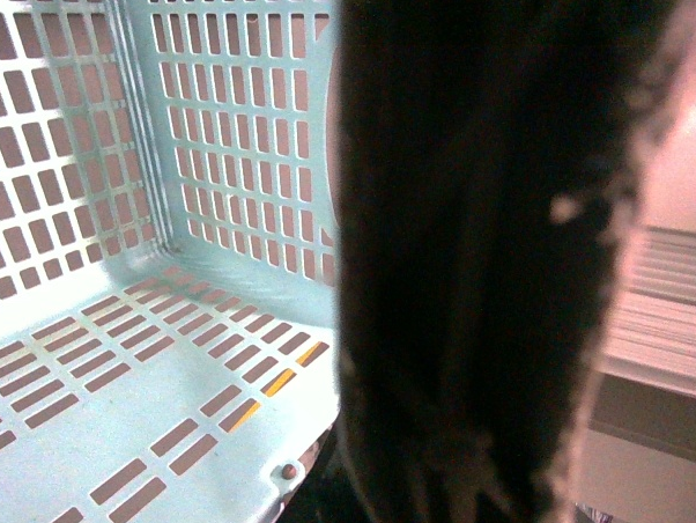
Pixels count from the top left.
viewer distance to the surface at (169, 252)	13.6 in
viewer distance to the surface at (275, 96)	10.1 in
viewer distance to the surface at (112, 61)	11.4 in
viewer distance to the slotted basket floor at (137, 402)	9.4 in
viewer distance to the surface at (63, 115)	10.3 in
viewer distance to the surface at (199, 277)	13.0 in
